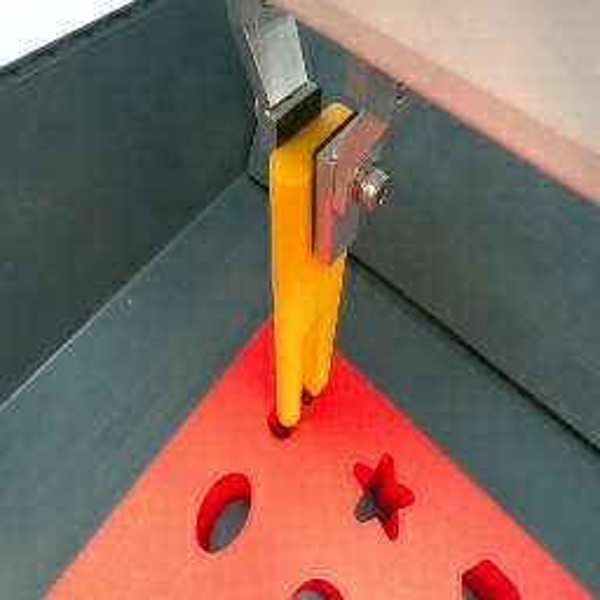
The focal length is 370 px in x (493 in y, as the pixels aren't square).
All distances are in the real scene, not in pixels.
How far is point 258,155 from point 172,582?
0.314 metres

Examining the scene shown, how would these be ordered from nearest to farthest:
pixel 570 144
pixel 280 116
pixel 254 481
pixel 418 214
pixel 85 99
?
1. pixel 570 144
2. pixel 280 116
3. pixel 254 481
4. pixel 85 99
5. pixel 418 214

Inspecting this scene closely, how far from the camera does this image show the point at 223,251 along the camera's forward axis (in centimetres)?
36.5

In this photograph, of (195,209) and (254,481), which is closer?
(254,481)

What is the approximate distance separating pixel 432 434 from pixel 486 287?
0.347ft

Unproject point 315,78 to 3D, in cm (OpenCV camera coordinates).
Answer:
(2.2, -16.6, 36.5)

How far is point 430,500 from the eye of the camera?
22.0 centimetres

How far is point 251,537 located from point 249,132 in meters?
0.316

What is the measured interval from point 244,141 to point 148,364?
0.691 ft

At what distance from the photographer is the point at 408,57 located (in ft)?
0.238

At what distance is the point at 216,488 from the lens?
0.735 ft

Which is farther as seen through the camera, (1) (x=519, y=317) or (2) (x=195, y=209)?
(2) (x=195, y=209)

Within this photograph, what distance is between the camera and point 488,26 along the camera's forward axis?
6.3cm

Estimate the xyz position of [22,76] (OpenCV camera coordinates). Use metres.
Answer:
(-0.179, -0.111, 0.240)

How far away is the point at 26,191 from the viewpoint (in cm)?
25.9

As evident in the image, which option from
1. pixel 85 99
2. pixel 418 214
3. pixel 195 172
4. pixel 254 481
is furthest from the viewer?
pixel 195 172

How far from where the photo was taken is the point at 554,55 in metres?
0.059

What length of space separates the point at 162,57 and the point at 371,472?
29.4cm

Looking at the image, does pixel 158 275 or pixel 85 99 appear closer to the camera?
pixel 85 99

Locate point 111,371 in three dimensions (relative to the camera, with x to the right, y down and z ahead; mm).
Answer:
(-150, 45, 301)

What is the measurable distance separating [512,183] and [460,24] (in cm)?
27.6

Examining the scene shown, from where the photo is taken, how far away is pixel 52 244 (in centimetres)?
28.2

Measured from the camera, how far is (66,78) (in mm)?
258
